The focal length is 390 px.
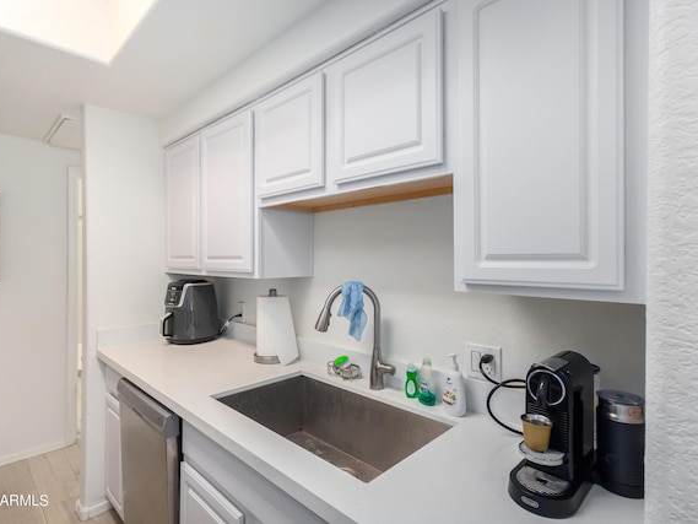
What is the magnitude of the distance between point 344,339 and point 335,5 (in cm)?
124

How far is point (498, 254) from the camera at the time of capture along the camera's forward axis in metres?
0.92

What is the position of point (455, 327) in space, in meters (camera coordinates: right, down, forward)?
(0.36, 0.22, 1.31)

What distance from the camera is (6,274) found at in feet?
8.54

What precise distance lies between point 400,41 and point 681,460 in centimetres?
111

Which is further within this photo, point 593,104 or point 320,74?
point 320,74

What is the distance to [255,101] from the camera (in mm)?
1665

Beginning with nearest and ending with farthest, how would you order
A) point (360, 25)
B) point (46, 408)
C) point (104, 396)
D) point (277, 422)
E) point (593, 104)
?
1. point (593, 104)
2. point (360, 25)
3. point (277, 422)
4. point (104, 396)
5. point (46, 408)

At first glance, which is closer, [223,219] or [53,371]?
[223,219]

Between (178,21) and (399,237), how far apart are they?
1107 millimetres

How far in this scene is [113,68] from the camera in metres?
1.72

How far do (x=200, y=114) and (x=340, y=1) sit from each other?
1010 millimetres

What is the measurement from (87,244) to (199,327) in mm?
725

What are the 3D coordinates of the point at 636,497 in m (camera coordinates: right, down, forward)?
(0.60, 0.49, 0.80)

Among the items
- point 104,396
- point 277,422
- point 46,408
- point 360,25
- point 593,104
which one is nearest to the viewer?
point 593,104

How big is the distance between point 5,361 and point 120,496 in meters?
1.45

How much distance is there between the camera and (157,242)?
236 cm

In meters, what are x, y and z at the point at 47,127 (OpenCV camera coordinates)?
(-1.86, -0.83, 2.43)

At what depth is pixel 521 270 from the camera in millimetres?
879

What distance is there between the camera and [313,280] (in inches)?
73.8

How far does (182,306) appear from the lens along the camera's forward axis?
2.12 m

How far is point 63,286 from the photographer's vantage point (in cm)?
282
